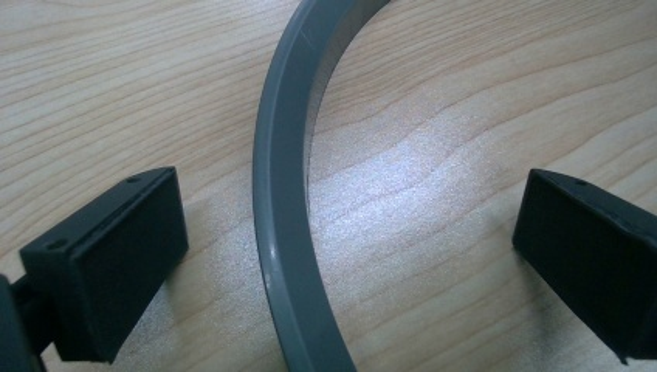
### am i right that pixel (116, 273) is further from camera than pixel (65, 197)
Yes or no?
No.

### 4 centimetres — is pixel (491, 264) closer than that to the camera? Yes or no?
No.

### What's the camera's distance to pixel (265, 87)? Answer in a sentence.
The camera sees pixel (265, 87) at a depth of 9.2 centimetres.

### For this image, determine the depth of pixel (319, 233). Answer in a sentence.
From where the picture was taken, pixel (319, 233) is about 9.7 centimetres away.

